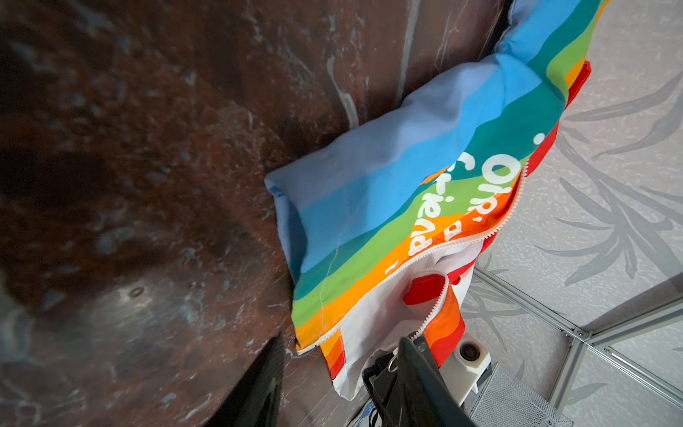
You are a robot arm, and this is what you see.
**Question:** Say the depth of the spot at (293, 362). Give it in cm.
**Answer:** roughly 18.5 centimeters

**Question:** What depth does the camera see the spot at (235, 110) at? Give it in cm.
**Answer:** roughly 7.1 centimeters

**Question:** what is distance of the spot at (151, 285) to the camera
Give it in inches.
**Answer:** roughly 3.1 inches

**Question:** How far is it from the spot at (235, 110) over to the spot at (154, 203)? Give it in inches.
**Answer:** roughly 1.3 inches

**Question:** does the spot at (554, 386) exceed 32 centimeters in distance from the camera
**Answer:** yes

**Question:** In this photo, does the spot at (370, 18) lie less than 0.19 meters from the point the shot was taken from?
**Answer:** yes

